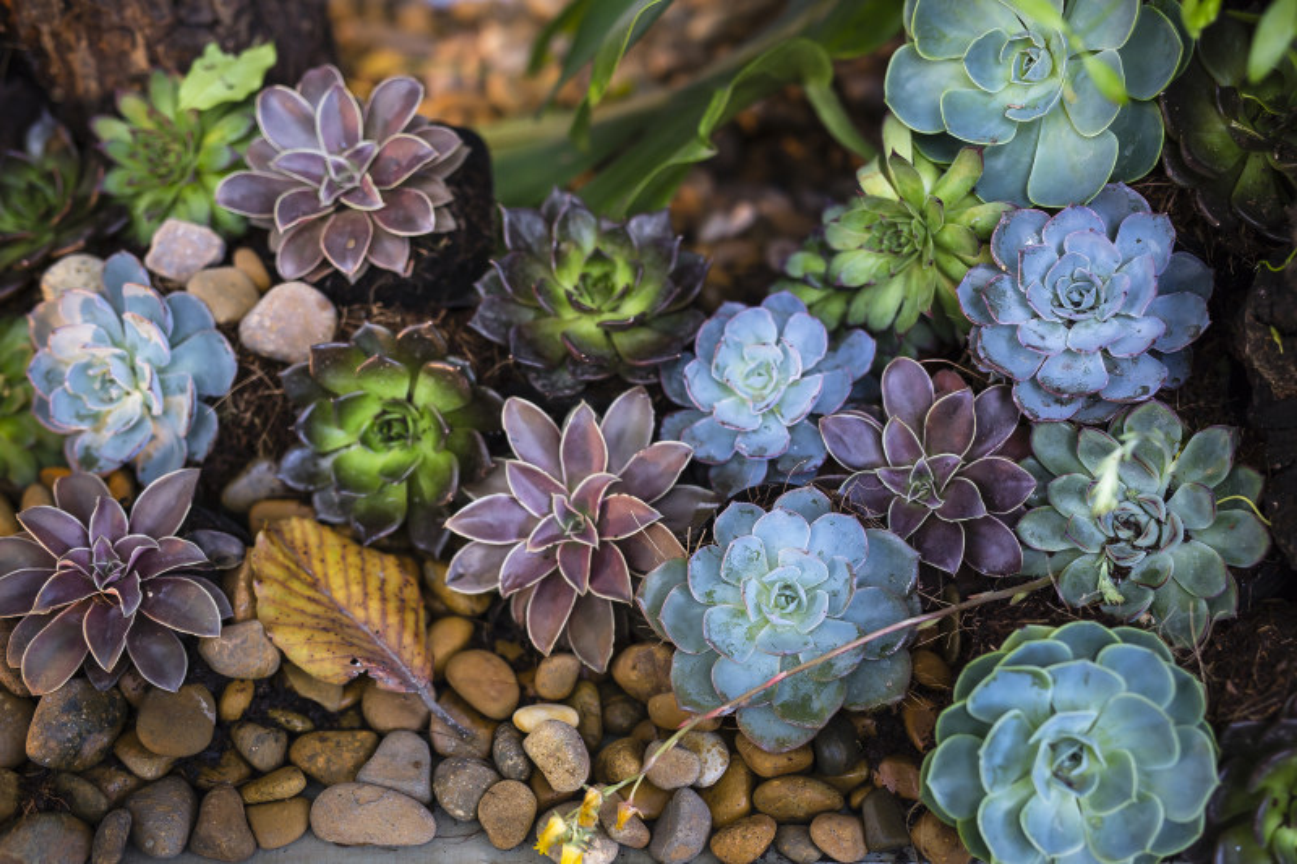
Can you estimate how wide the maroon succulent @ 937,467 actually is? 9.5 cm
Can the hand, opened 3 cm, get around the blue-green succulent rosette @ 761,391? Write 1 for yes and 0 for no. 0
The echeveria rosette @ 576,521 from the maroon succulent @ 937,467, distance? 14.7 cm
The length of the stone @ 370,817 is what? 4.9 cm
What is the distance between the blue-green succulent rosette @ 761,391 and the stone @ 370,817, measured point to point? 23.1 cm
